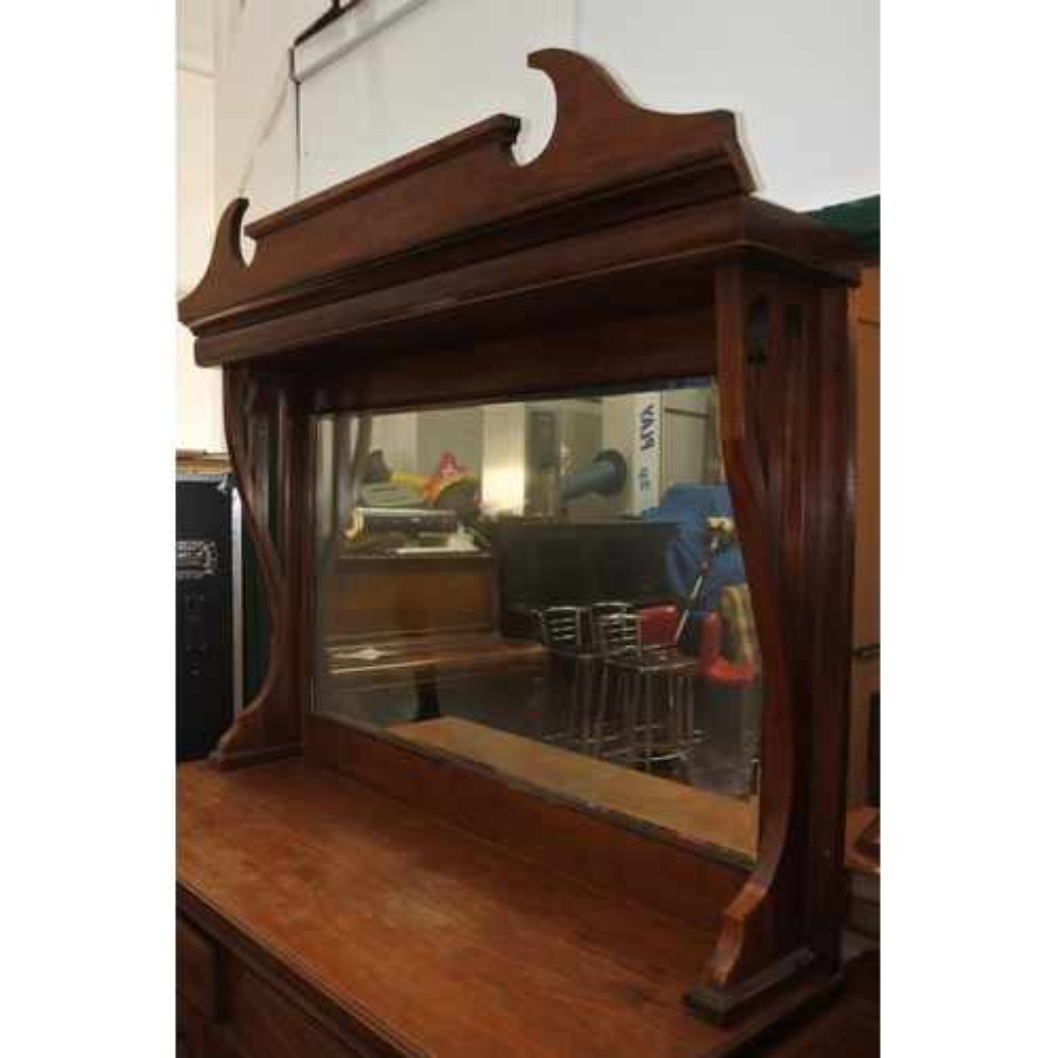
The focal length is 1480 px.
Of the two, the black speaker cabinet at x=206, y=610 and the sideboard drawer at x=197, y=970, the farther is the black speaker cabinet.
Taking depth into account, the curved wooden side support at x=779, y=610 and the sideboard drawer at x=197, y=970 are 3 feet apart.
Along its longest axis, the curved wooden side support at x=779, y=610 measures 3 feet.
